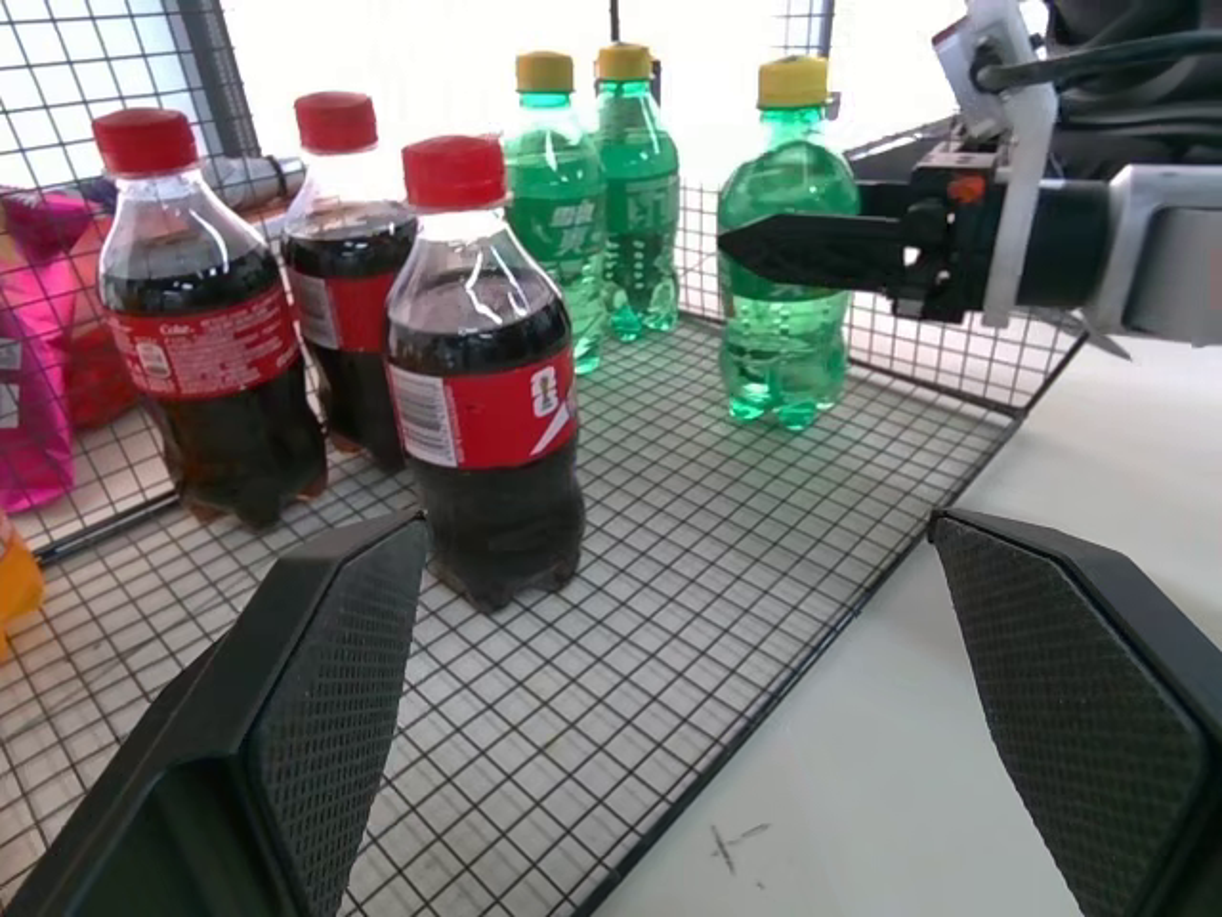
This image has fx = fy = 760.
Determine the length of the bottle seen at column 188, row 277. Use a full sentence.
End to end, the bottle seen at column 188, row 277 spans about 15.7 centimeters.
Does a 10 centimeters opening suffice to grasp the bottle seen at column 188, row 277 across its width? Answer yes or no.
Yes.
